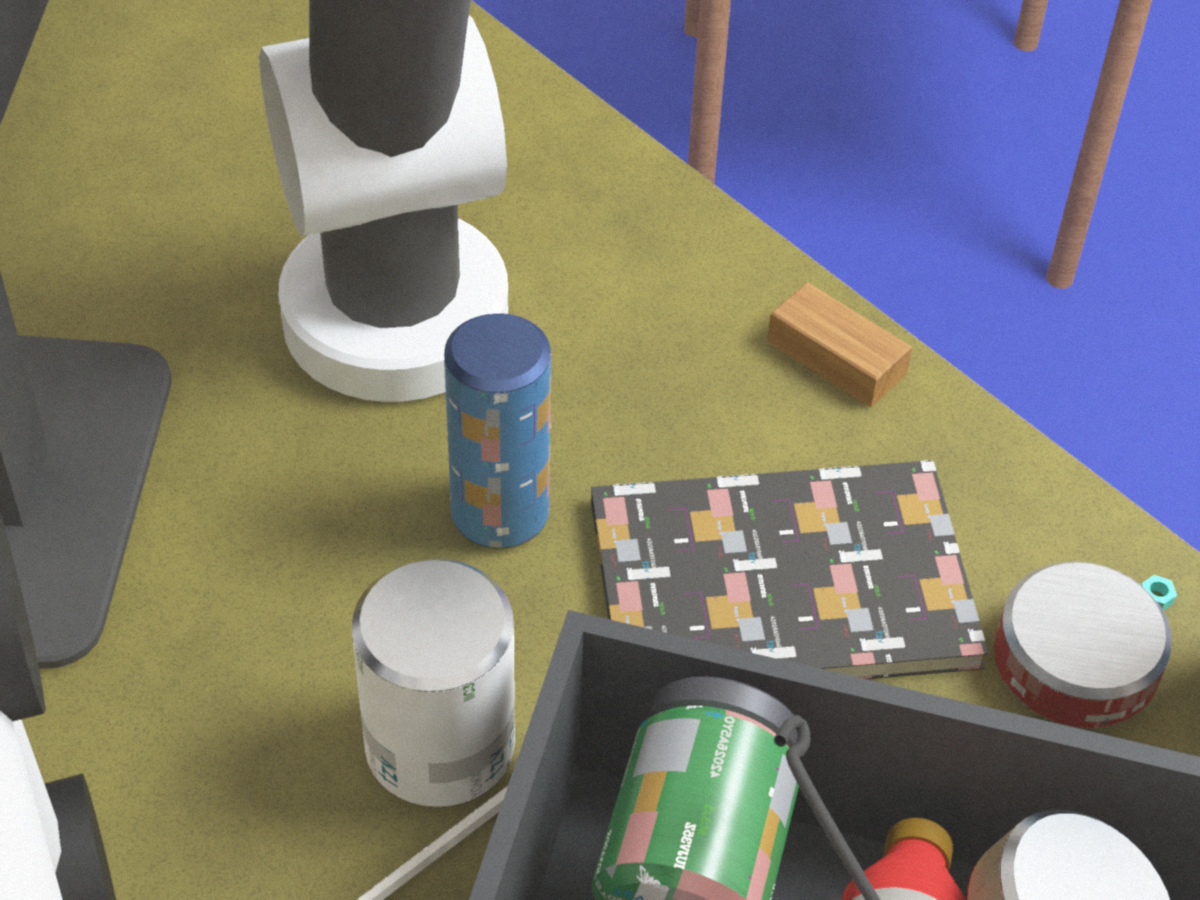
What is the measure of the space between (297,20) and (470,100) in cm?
37.4

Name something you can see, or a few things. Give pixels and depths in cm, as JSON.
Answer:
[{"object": "can", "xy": [498, 428], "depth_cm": 104.9}, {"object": "book", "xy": [796, 567], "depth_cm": 110.9}]

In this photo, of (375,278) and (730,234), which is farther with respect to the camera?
(730,234)

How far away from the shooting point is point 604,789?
1033 millimetres

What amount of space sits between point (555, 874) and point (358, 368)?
1.048 ft

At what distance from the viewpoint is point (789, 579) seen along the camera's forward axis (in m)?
1.104

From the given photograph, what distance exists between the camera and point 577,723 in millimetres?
1000

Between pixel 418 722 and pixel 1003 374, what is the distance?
125.1 cm

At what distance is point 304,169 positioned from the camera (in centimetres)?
106.3

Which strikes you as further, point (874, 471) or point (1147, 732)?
point (874, 471)

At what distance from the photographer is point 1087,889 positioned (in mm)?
876

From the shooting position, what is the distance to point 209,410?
118.7 cm

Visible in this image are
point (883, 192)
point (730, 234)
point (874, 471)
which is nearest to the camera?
point (874, 471)

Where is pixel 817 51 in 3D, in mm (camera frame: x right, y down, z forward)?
(249, -456, 2415)

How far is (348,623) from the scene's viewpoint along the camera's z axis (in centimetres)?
109.6

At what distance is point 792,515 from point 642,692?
193mm

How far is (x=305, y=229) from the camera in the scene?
1094 millimetres

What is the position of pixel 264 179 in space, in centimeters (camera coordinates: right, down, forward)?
(-20.8, -16.8, 130.9)
